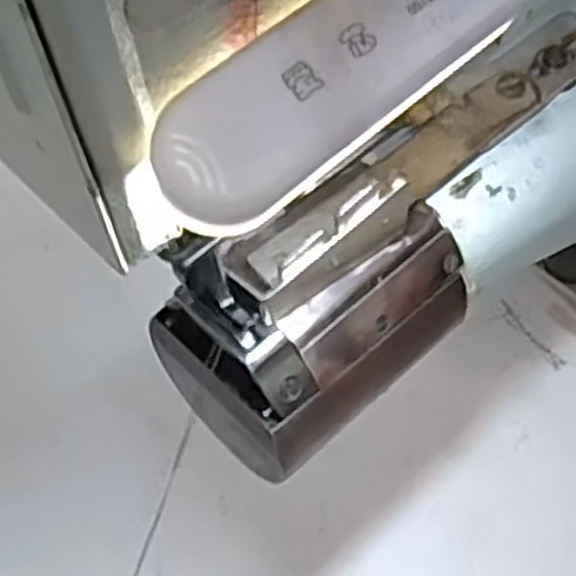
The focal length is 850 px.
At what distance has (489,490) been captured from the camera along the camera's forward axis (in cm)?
37.7

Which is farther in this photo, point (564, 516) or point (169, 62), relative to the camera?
point (564, 516)

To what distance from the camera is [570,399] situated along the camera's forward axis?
15.70 inches

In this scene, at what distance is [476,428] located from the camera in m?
0.393

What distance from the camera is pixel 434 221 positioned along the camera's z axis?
26.2 centimetres

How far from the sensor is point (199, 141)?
0.439 feet

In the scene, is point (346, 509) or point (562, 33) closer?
point (562, 33)

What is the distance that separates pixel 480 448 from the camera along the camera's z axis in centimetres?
38.8

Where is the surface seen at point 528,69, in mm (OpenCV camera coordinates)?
(85, -77, 294)

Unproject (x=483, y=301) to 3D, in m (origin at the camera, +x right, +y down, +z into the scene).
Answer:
(0.100, 0.007, 0.433)

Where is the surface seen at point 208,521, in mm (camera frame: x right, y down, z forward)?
(-34, 99, 373)

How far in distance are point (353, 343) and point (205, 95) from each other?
12.7 cm

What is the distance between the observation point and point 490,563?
361 mm

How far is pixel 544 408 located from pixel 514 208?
0.496 feet

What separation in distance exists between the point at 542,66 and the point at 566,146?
1.28 inches

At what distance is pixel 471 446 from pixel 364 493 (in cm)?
5.3

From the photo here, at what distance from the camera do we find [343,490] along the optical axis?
0.381 m

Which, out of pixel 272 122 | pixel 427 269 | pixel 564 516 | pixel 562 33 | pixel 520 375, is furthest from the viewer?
pixel 520 375

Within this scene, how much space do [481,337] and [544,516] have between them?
91mm

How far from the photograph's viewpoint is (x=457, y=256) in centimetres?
26.8

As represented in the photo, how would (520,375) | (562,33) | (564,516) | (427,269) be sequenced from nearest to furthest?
(427,269) < (562,33) < (564,516) < (520,375)

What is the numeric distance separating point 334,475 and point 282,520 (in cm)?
3.0
